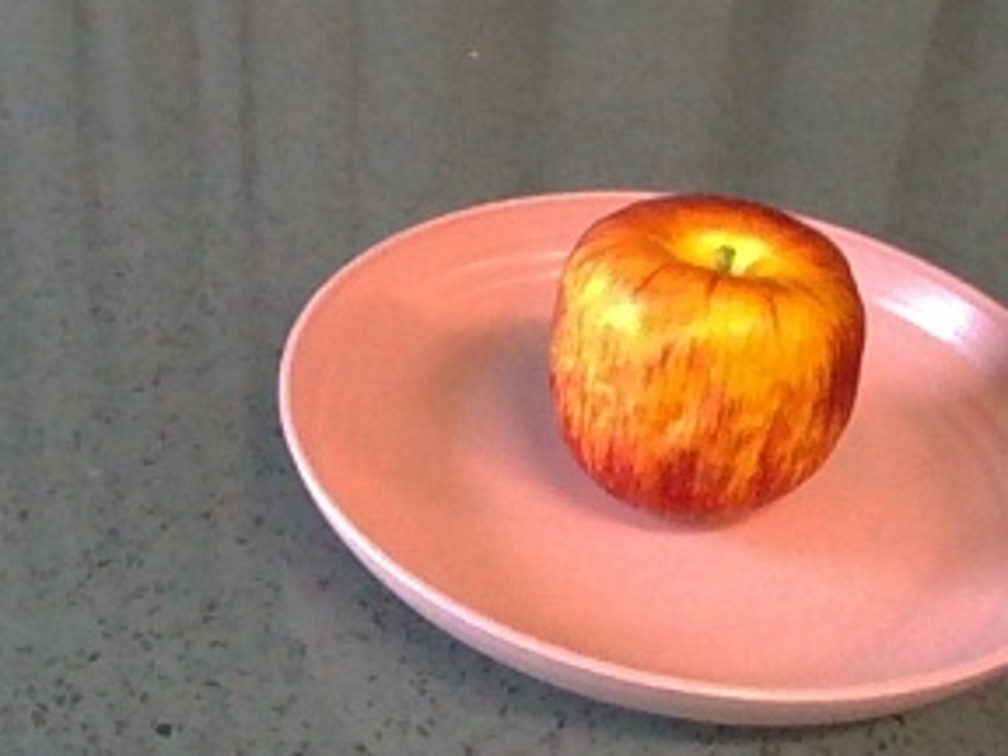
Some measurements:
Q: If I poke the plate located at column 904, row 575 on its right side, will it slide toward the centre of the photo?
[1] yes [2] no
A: [1]
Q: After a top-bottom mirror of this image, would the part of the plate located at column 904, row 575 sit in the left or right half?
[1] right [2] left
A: [1]
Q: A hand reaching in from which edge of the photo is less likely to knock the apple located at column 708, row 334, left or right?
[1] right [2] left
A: [2]
